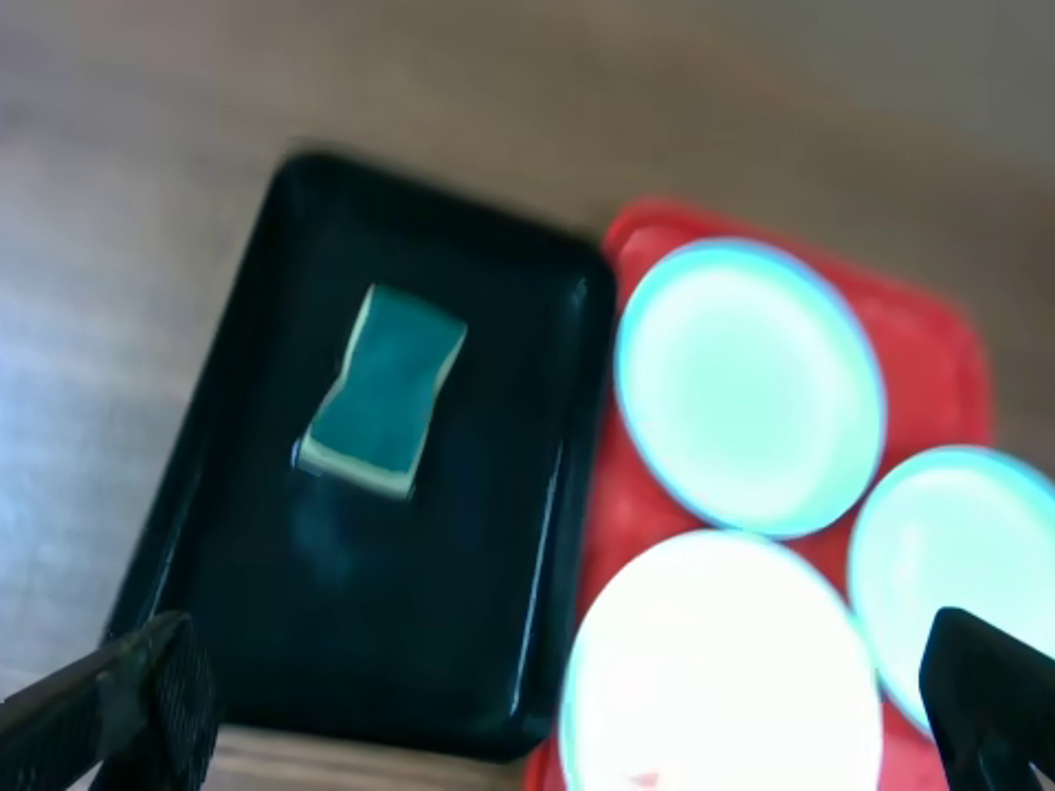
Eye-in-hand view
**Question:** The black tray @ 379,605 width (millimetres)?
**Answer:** Roughly 194 mm

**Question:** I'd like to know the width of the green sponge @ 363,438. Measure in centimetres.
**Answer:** Roughly 4.7 cm

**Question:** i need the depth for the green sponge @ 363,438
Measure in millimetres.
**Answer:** Roughly 332 mm

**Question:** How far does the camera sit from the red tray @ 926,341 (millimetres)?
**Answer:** Roughly 517 mm

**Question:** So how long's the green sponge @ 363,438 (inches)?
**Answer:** Roughly 3.8 in

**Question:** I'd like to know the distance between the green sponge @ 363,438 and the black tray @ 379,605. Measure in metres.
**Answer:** Roughly 0.080 m

